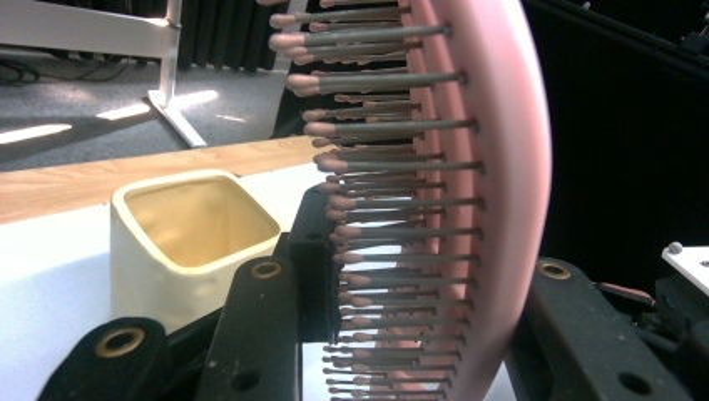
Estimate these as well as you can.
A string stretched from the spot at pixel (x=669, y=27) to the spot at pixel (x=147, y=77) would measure 208 centimetres.
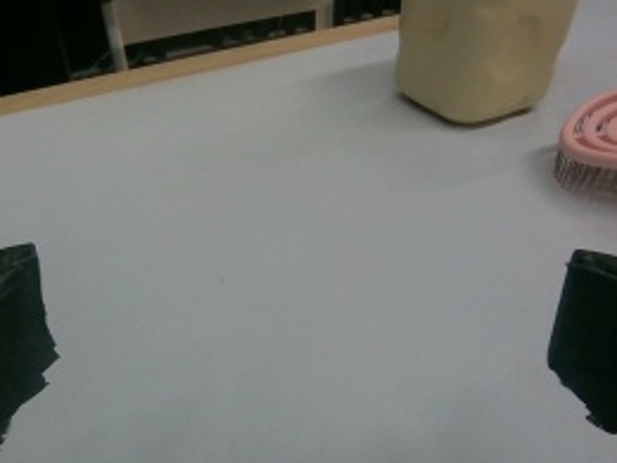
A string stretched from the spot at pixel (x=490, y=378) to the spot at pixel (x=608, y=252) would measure 11 centimetres.
